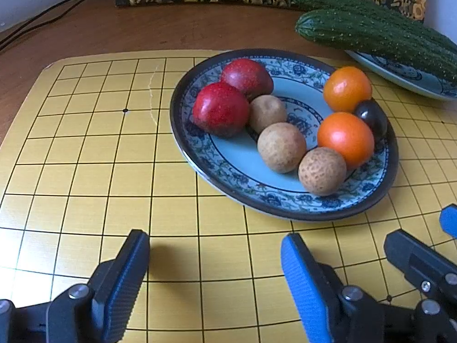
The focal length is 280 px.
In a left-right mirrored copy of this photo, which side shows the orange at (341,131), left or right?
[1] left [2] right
[1]
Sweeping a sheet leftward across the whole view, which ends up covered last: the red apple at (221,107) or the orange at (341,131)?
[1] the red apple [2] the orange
[1]
